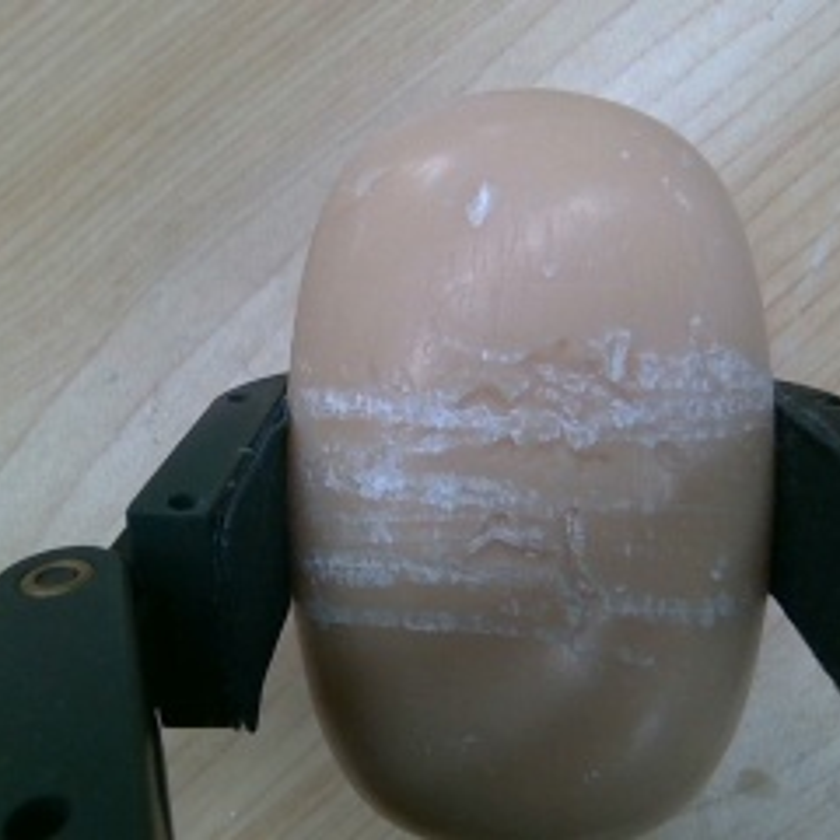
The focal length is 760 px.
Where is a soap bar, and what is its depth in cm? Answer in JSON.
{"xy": [533, 379], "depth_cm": 7.7}
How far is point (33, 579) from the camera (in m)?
0.070
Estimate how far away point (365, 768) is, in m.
0.083
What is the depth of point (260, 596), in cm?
7.9
